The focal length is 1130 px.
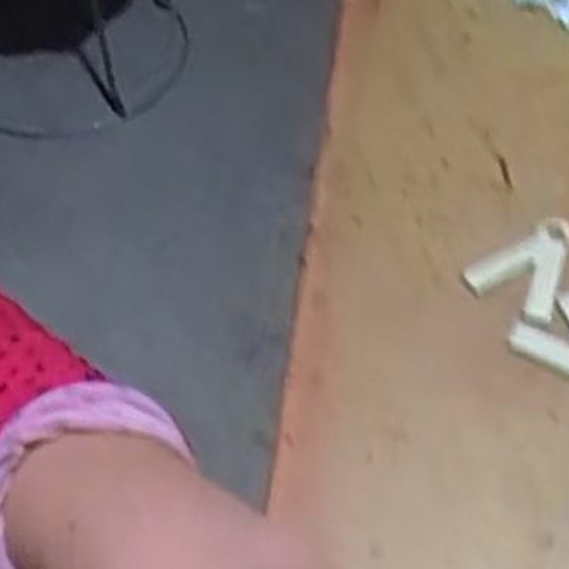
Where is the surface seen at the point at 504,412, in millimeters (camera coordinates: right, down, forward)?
(68, 40, 353)

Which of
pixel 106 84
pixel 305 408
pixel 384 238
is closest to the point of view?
pixel 305 408

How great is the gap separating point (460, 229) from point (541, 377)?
0.214ft

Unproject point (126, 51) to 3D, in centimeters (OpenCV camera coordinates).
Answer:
(-20.9, -30.8, 147.4)

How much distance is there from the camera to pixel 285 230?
1.351 meters

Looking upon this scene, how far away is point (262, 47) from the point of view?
4.649 feet

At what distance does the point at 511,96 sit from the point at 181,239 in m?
1.019

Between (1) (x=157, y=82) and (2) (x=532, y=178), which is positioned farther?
(1) (x=157, y=82)

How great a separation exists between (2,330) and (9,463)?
0.218 ft

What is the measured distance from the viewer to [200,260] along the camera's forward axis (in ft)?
4.670

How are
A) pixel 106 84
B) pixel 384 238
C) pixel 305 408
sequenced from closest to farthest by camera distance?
pixel 305 408
pixel 384 238
pixel 106 84

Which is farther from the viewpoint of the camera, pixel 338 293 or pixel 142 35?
pixel 142 35

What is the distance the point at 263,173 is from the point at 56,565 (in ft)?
3.671

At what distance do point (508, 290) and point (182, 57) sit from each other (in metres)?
1.148

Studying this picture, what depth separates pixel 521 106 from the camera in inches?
17.42

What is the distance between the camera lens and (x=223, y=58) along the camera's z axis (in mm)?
1454

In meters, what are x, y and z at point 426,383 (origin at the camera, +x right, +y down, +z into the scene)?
(0.045, 0.031, 0.359)

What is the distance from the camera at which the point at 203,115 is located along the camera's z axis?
1.443 meters

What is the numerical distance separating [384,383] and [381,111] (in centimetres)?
12.7

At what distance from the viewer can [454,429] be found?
34.8 cm

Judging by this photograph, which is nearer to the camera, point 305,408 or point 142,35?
point 305,408

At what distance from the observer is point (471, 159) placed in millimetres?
422

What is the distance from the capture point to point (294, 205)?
1.334m
